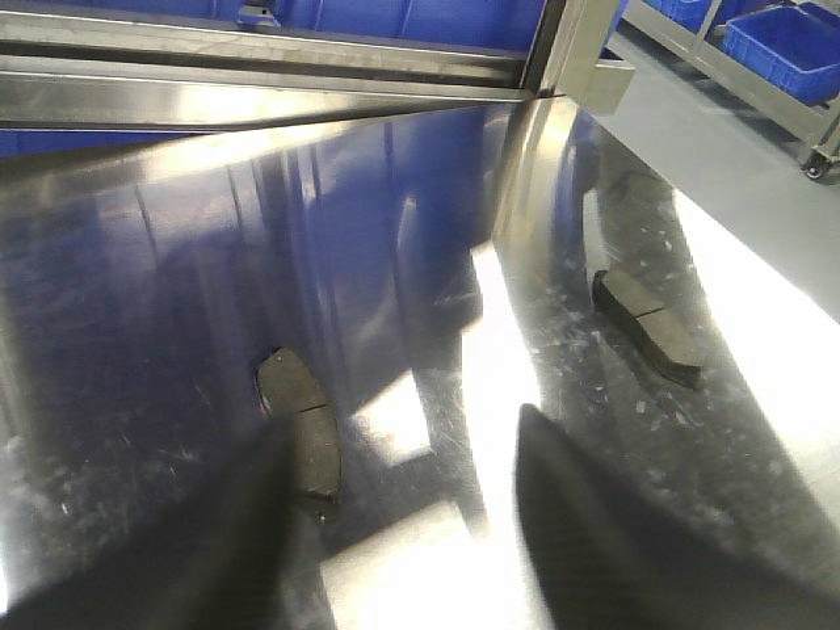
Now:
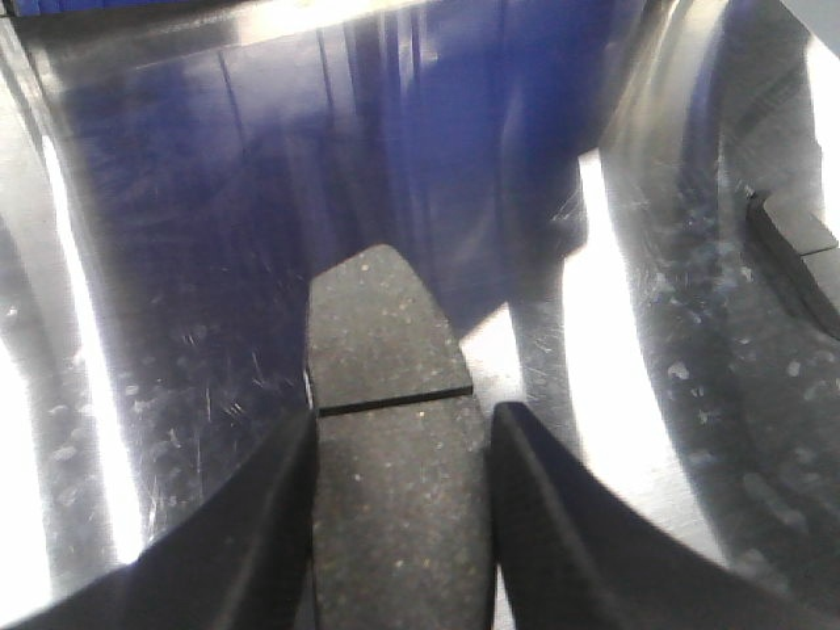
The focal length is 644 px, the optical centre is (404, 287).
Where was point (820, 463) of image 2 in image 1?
[669, 480]
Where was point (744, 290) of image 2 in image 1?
[595, 348]
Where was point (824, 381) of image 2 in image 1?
[667, 414]
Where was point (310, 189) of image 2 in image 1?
[224, 290]
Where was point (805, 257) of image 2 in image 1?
[639, 318]
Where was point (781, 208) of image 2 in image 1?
[617, 282]
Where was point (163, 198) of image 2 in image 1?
[88, 306]
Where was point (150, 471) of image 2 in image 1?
[79, 541]
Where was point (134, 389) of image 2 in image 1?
[63, 470]
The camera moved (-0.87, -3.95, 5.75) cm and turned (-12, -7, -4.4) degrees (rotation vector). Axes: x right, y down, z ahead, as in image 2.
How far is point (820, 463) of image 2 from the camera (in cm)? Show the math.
Same point in image 1: (669, 480)
Lens distortion: small
With the camera's turn undone = (669, 480) rotated by (12, 7, 4.4) degrees = (741, 369)
Shift in y = 369 − 463 = -94 px
Pixels from centre = 369 − 287 = 82 px
Depth = (focal length × move down − pixels from centre × move ahead) ÷ shift = (644 × (-3.95) − 82 × 5.75) ÷ (-94) = (-2543.8 − 471.5) ÷ (-94) = -3015.3 ÷ (-94) = 32.1 cm
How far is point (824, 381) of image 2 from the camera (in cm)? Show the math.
Same point in image 1: (667, 414)
Lens distortion: small
With the camera's turn undone = (667, 414) rotated by (12, 7, 4.4) degrees = (751, 304)
Shift in y = 304 − 381 = -77 px
Pixels from centre = 304 − 287 = 17 px
Depth = (focal length × move down − pixels from centre × move ahead) ÷ shift = (644 × (-3.95) − 17 × 5.75) ÷ (-77) = (-2543.8 − 97.75) ÷ (-77) = -2641.55 ÷ (-77) = 34.3 cm
